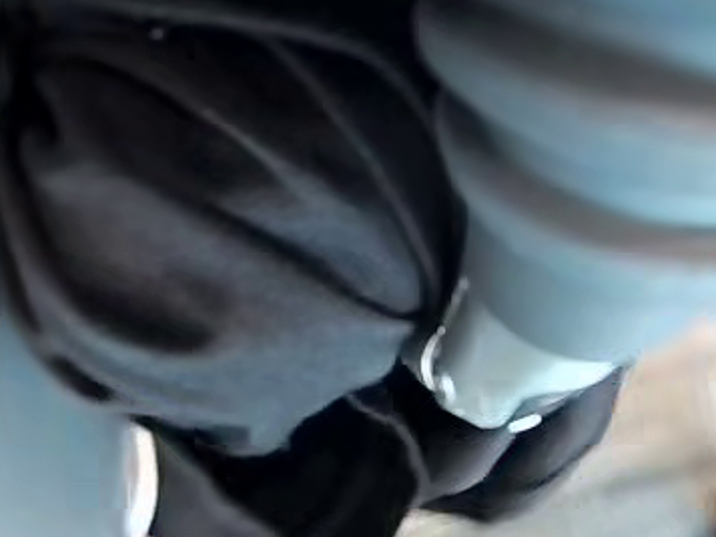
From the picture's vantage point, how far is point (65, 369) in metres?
0.10

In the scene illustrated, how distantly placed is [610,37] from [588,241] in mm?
23

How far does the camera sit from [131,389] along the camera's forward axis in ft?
0.35

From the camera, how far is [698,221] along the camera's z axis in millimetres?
71

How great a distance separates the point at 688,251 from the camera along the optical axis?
72mm

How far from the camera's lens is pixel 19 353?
13.1 cm

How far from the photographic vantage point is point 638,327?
0.279 feet

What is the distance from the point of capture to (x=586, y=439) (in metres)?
0.16

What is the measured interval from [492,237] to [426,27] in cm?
2.8

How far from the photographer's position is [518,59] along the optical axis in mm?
64

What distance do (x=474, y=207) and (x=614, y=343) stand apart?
30mm

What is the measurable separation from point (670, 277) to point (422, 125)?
0.142ft

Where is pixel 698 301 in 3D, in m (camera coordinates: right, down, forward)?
(0.044, 0.004, 0.080)

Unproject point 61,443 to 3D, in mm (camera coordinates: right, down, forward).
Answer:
(-69, 41, 142)

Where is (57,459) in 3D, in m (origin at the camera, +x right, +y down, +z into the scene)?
(-0.070, 0.044, 0.142)

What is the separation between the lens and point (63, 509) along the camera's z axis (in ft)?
0.48

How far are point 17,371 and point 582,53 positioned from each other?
12.8 centimetres
